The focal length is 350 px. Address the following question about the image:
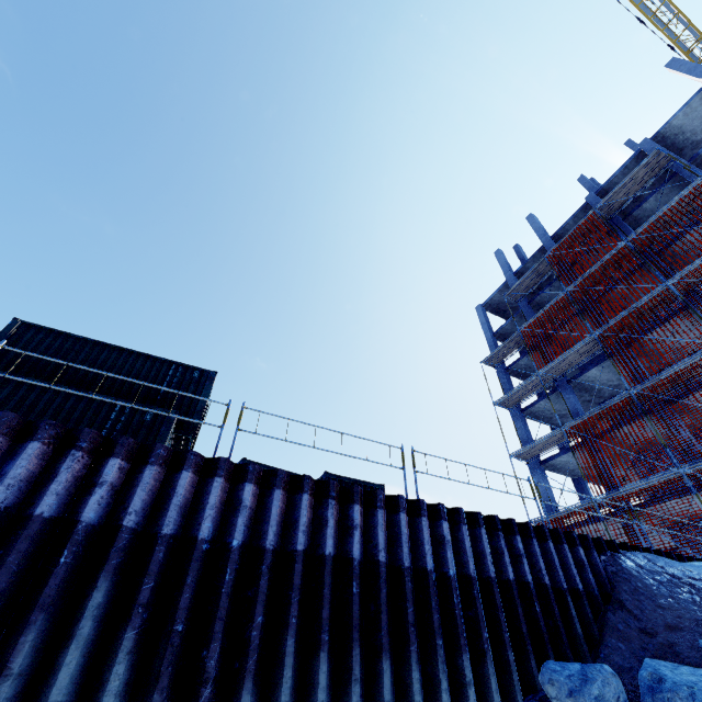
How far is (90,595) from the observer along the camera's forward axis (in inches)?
167

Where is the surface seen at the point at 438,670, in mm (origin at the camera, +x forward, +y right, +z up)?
(5422, 1347, -4939)

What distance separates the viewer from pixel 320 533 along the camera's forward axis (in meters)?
5.94

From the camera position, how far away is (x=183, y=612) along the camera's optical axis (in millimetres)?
4496

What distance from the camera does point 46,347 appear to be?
10.7 meters

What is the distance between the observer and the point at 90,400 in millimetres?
8969

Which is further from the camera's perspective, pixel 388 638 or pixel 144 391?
pixel 144 391

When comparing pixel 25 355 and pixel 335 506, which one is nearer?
pixel 335 506

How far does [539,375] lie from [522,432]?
4691 millimetres

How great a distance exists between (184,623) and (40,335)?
10.5 m

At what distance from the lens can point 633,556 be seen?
8812 mm

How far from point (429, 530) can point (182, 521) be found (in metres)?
4.55

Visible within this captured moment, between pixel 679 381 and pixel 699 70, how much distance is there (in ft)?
65.1

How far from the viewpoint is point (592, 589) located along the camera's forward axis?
7812 millimetres

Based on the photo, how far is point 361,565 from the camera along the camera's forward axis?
19.4 feet

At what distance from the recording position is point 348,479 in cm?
1273

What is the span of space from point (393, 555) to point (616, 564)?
6114 millimetres

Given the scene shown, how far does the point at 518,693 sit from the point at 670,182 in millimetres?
27687

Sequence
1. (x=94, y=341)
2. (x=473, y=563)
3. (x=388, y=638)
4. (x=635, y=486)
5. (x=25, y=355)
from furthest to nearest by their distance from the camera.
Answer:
(x=635, y=486) → (x=94, y=341) → (x=25, y=355) → (x=473, y=563) → (x=388, y=638)

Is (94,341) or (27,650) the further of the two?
(94,341)

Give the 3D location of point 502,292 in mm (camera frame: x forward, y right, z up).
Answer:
(32500, 14066, 5434)

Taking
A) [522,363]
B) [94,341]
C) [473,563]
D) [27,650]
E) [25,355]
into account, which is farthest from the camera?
[522,363]

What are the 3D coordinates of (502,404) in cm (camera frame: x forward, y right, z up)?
(2539, 1099, -385)
